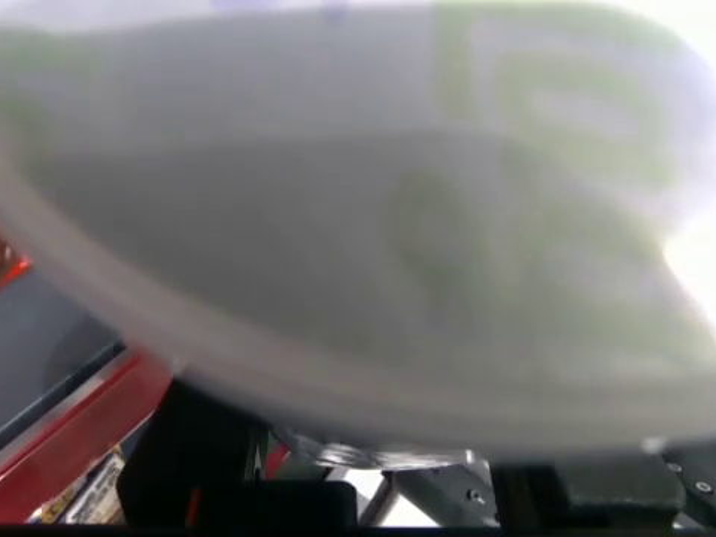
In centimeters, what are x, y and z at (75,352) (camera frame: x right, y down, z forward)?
(-13.9, 4.1, 23.4)

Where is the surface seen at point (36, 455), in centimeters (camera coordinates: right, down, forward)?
(-14.6, 8.5, 21.3)

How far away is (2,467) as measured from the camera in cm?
20.3

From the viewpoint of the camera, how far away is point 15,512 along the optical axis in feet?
0.693

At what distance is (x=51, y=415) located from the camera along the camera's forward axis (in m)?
0.218

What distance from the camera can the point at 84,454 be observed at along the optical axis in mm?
234

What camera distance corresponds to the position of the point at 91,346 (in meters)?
0.238

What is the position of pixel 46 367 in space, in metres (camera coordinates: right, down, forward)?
(-0.149, 0.047, 0.226)

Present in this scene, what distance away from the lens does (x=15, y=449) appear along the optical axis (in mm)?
207

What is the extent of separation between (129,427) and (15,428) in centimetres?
5.5

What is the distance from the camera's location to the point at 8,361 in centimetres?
22.2

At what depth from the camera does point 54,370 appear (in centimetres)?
22.6

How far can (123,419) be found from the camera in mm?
248
